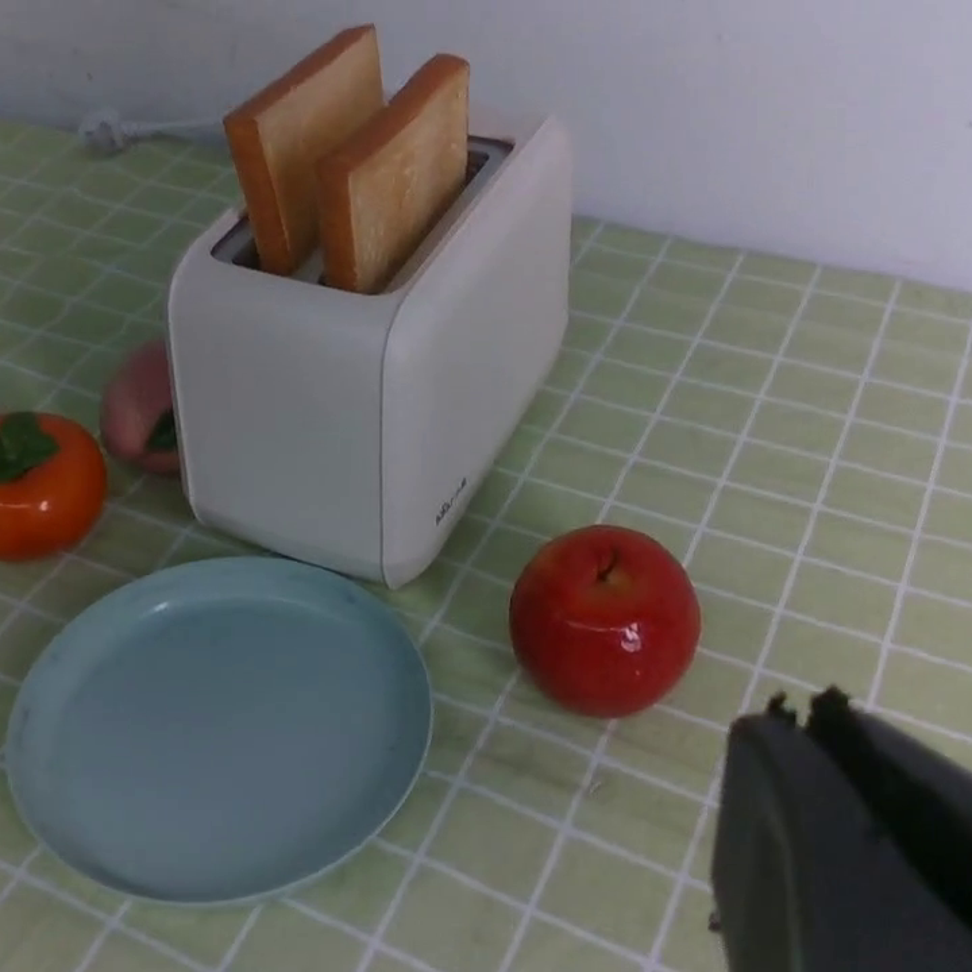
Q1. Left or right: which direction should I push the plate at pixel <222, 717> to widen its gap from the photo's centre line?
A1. left

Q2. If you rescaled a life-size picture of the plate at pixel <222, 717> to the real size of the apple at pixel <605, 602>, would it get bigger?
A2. no

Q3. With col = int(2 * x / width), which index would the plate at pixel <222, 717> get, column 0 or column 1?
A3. column 0

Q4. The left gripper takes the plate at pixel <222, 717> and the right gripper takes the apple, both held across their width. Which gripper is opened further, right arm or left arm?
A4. left arm

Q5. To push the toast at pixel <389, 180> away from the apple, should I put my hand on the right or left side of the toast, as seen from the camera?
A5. right

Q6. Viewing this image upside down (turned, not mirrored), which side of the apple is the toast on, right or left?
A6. right

